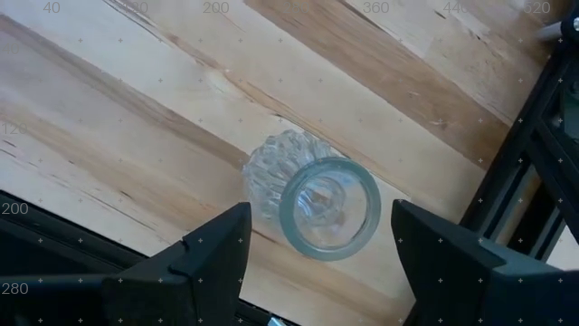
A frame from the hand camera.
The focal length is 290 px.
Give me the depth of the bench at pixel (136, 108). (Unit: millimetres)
191
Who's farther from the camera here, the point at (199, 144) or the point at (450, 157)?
point at (450, 157)
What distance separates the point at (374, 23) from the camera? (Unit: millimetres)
218
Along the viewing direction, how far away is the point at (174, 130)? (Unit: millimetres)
197
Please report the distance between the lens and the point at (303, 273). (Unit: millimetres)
223
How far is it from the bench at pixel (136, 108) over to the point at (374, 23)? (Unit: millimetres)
179
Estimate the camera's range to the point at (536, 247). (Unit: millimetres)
239
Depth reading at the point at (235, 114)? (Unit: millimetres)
204
